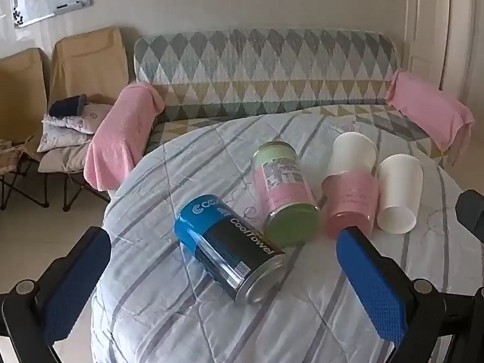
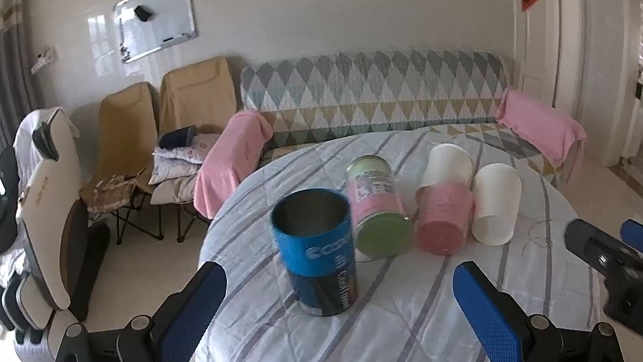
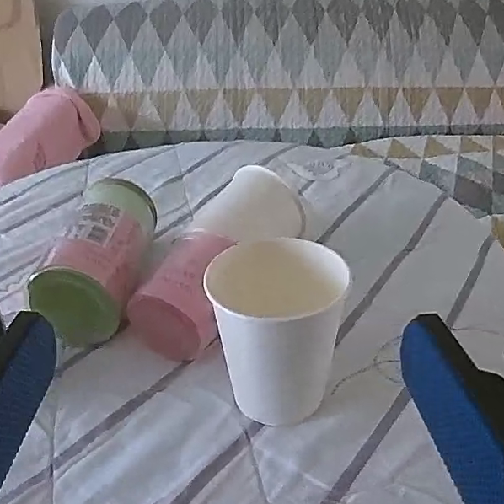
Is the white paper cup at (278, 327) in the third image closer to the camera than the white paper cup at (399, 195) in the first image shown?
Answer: Yes
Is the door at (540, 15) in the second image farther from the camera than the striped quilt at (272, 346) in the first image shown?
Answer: Yes
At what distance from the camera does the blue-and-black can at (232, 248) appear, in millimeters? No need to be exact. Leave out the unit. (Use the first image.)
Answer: 227
